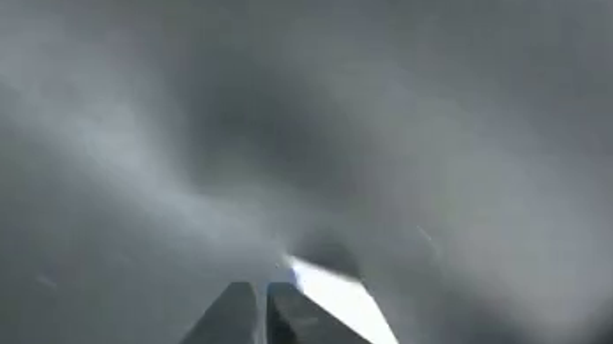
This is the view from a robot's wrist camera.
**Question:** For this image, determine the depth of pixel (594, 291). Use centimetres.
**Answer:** 29.3 centimetres.

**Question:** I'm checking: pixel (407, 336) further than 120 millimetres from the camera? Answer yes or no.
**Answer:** Yes.

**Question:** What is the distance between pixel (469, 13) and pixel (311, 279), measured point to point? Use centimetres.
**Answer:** 14.3 centimetres.

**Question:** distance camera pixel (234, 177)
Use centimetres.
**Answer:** 28.2 centimetres.

